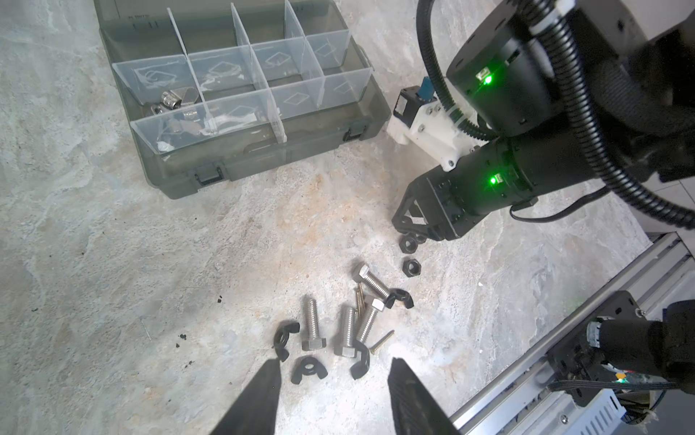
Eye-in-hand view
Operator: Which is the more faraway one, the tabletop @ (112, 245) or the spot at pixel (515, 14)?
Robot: the tabletop @ (112, 245)
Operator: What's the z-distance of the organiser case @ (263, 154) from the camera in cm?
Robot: 27.6 cm
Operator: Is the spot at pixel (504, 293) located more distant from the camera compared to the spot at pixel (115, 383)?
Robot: yep
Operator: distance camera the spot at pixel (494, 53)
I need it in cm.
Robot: 15.0 cm
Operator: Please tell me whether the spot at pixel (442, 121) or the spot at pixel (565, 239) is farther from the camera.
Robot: the spot at pixel (565, 239)
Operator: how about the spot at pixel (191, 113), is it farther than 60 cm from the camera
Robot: nope
